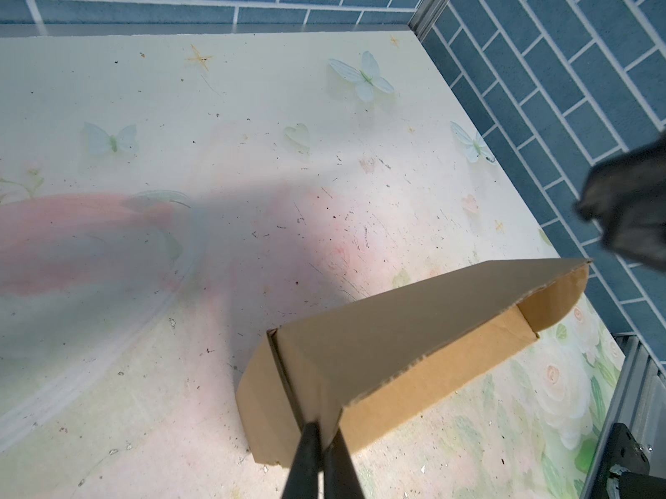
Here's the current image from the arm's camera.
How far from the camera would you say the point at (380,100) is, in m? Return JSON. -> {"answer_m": 0.453}
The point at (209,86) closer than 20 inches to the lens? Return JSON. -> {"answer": true}
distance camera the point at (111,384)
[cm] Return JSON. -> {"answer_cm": 18.8}
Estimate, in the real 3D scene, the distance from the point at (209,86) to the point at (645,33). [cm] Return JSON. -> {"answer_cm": 59.8}
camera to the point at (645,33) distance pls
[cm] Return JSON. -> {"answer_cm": 43.6}
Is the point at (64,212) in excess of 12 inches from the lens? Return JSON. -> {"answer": false}
